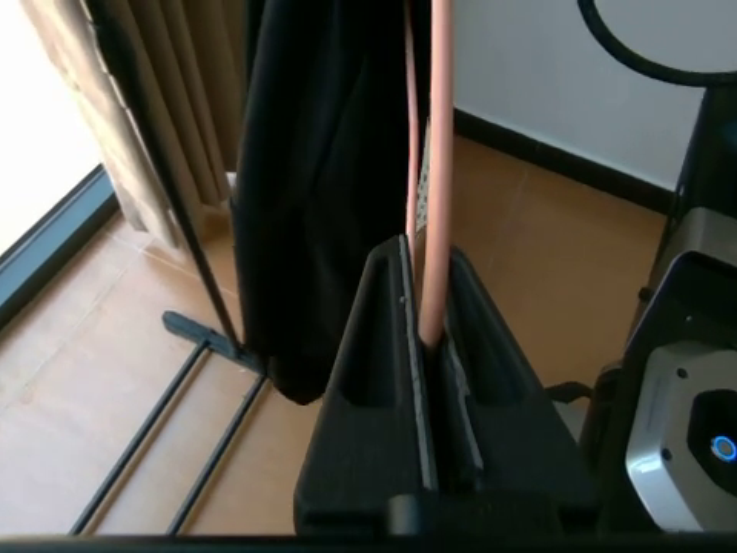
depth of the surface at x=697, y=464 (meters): 0.298
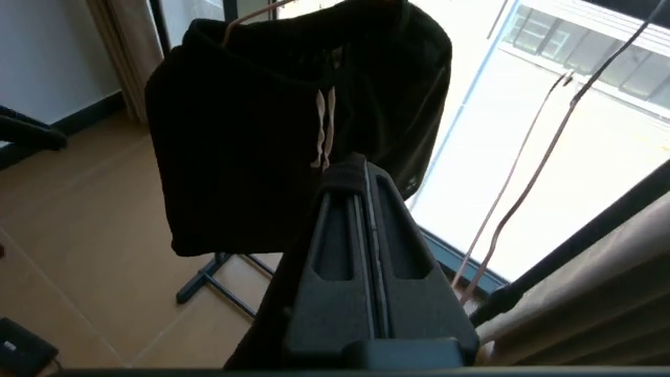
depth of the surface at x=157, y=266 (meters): 1.328
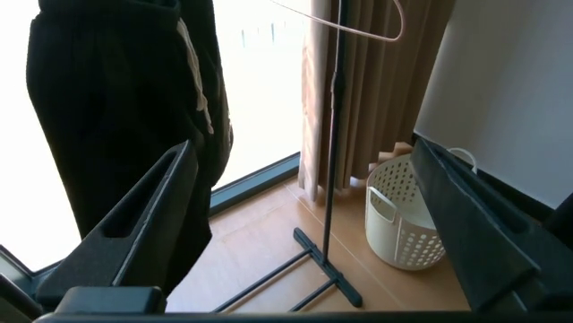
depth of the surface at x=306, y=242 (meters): 1.313
